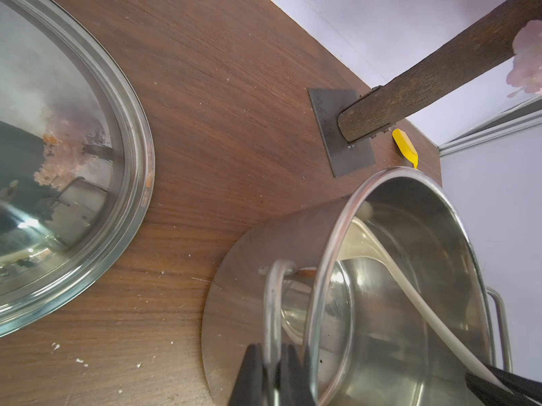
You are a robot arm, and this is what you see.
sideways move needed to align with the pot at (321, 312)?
right 2.6cm

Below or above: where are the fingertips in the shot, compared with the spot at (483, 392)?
above

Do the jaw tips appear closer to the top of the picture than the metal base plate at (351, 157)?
no

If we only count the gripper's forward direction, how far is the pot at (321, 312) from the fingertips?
~1.6cm

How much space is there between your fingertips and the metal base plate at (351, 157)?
~40.0cm

